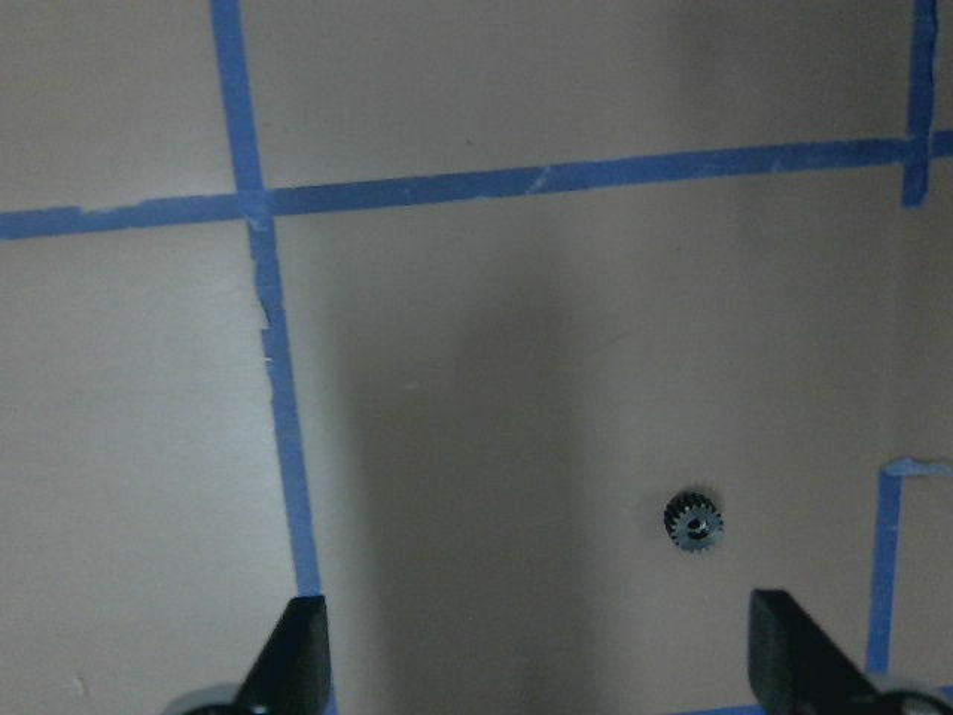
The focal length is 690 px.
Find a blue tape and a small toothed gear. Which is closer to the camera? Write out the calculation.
Blue tape: at (928, 58), depth ≈ 24.4 cm
Small toothed gear: at (693, 520), depth ≈ 28.1 cm
Comparison: 24.4 < 28.1
Closer to the camera: blue tape
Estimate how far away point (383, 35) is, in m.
0.24
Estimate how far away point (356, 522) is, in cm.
28.2
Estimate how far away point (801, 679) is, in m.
0.12
